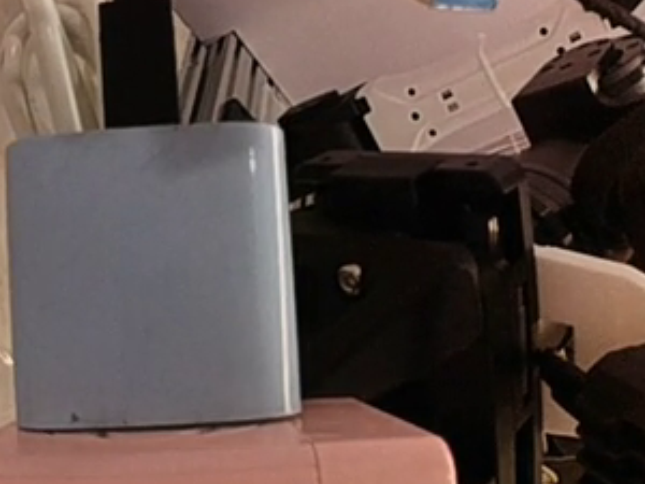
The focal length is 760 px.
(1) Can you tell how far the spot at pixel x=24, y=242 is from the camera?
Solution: Approximately 9.3 cm.
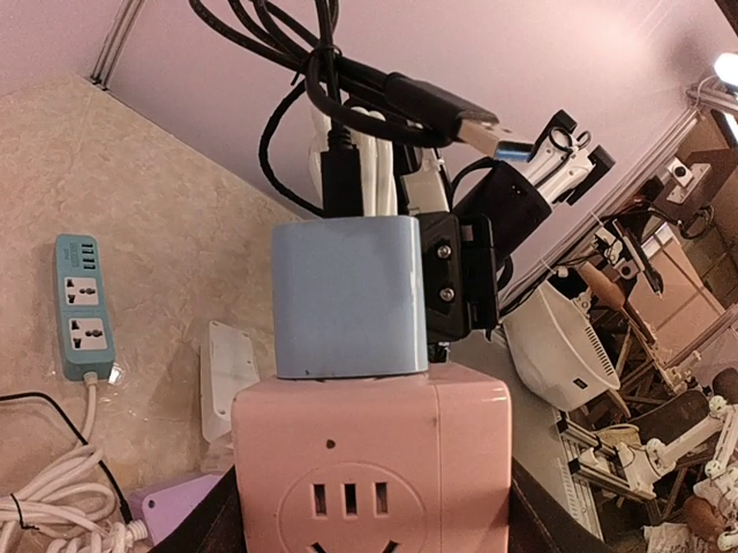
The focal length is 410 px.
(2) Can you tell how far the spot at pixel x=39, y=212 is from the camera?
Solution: Approximately 36.9 cm.
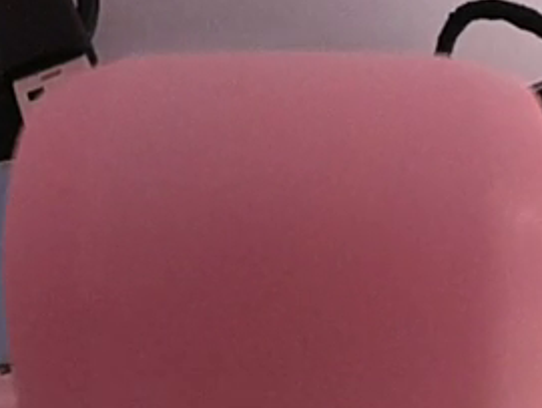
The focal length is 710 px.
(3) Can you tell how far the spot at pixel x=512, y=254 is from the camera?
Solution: Approximately 4.0 cm.
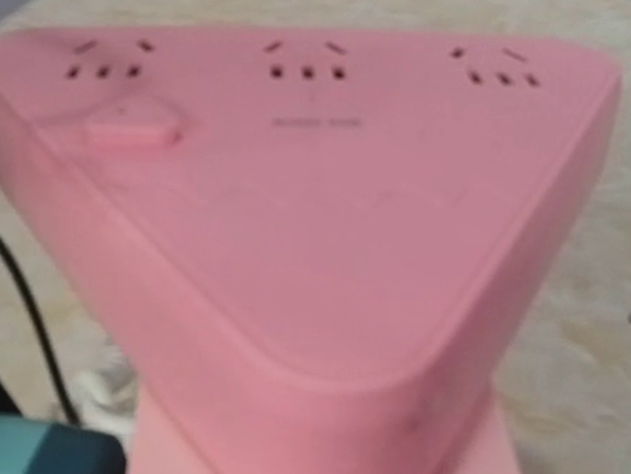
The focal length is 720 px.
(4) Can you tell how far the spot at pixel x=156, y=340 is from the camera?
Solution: Approximately 9.9 cm.
